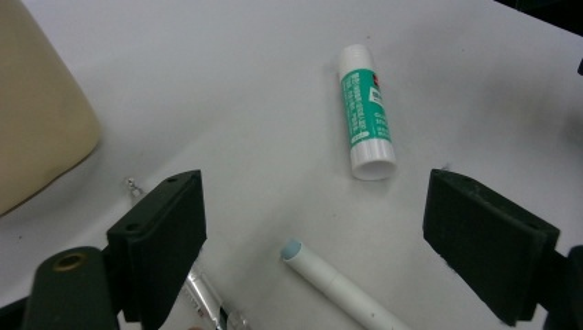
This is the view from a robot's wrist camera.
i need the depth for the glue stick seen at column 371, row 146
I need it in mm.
169 millimeters from the camera.
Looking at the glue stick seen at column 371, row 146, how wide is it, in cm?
2.2 centimeters
